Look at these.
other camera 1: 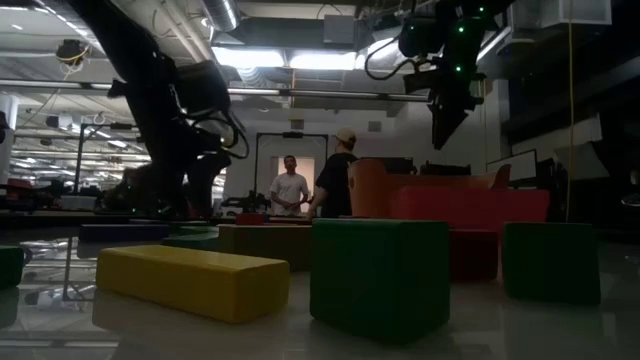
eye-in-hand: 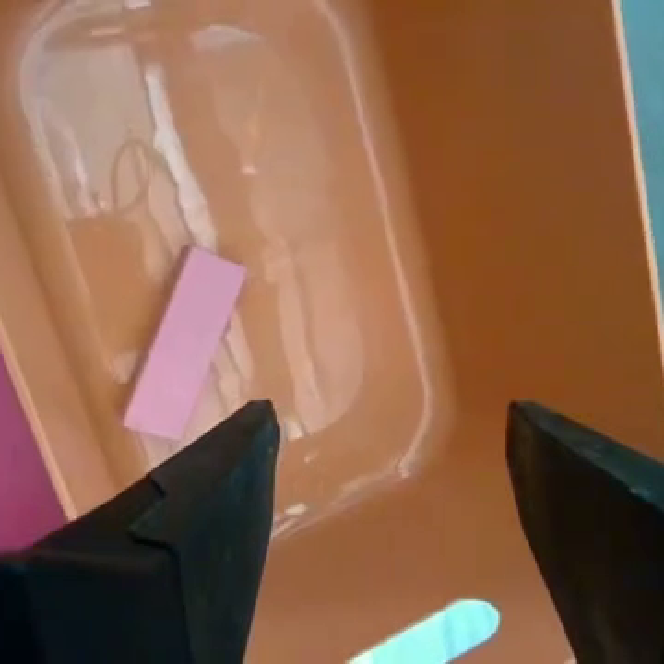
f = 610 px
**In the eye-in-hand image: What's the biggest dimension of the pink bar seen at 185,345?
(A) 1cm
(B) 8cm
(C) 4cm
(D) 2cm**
(B)

